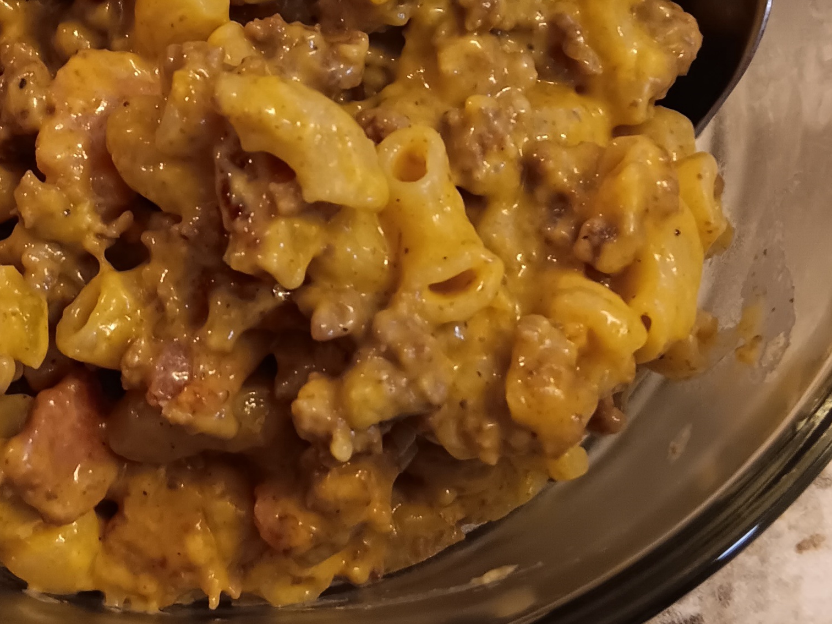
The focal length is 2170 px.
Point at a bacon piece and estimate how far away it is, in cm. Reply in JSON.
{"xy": [61, 452], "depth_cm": 23.0}
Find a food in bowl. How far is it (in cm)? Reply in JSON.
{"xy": [203, 77], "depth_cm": 22.3}
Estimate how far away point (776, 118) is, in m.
0.265
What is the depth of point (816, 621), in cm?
26.8
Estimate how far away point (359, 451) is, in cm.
22.4
